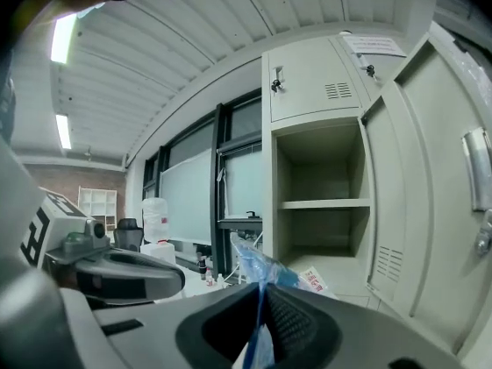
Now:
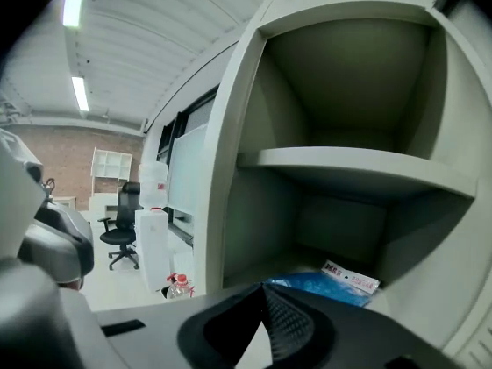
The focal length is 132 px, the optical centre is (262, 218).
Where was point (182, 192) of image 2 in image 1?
[178, 222]
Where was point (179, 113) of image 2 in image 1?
[161, 147]
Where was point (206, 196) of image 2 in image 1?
[270, 226]
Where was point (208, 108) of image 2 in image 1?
[190, 141]
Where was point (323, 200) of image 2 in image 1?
[307, 213]
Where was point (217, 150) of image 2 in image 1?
[272, 207]
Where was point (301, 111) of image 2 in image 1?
[287, 162]
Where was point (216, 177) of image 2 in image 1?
[273, 218]
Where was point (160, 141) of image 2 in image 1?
[143, 175]
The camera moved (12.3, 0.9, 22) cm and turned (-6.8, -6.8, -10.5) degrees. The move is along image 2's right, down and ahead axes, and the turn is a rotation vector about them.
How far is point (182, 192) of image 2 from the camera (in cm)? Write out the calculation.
Match in image 1: (178, 222)
Lens distortion: too large to triangulate
Depth: about 181.2 cm
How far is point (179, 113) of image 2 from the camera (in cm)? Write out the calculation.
Match in image 1: (161, 147)
Lens distortion: too large to triangulate
Depth: about 193.8 cm
